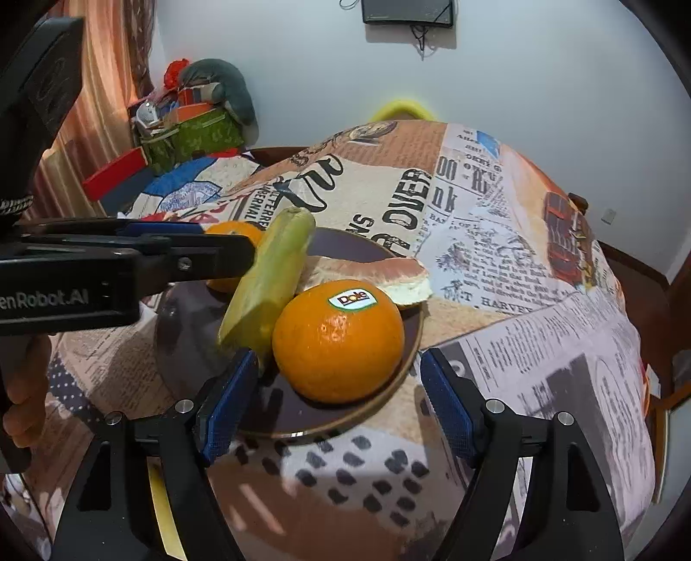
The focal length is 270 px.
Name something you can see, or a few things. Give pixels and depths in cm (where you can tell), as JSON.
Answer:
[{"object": "dark plate", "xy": [406, 363]}, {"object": "stickered orange", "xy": [337, 341], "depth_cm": 11.0}]

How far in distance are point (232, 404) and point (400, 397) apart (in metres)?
0.097

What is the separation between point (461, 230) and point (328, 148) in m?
0.322

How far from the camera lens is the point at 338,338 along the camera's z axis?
0.110 meters

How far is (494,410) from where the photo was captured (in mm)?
68

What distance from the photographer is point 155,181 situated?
742 mm

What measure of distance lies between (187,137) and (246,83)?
1.591 feet

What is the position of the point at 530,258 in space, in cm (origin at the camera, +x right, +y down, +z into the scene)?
(20.0, -2.9, 22.5)

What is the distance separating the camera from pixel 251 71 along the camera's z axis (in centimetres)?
110.5

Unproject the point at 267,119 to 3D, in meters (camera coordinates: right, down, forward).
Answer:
(-0.418, -0.993, 1.328)

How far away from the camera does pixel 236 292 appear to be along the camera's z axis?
150 millimetres

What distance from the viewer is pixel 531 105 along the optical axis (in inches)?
29.61

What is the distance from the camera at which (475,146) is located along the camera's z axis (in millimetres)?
388

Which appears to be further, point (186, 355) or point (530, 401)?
point (186, 355)

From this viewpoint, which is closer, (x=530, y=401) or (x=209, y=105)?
(x=530, y=401)

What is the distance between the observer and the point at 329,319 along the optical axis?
0.373ft

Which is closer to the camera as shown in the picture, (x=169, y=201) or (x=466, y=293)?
(x=466, y=293)

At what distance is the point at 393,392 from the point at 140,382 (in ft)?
0.588
